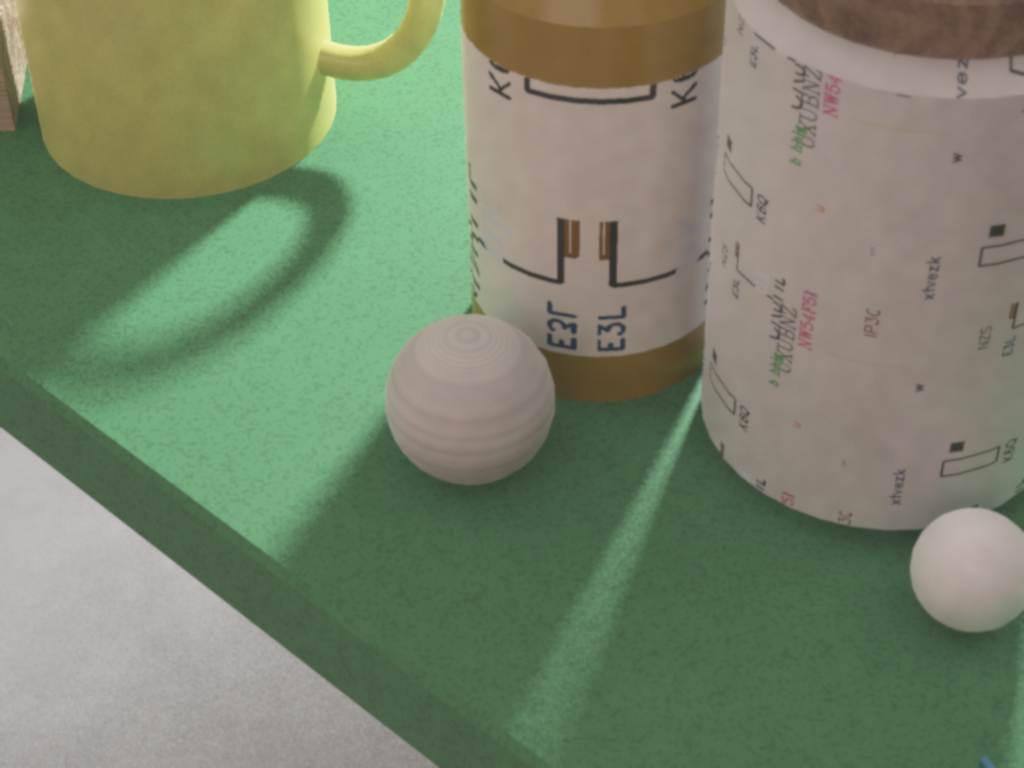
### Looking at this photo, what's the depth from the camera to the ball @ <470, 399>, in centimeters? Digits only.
44.0

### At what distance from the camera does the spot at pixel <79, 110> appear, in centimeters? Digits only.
54.2

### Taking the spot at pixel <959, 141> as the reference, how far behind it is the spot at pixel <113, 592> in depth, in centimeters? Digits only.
128.3

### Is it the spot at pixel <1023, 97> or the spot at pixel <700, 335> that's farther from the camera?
spot at pixel <700, 335>

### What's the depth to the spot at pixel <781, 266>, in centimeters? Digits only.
41.1

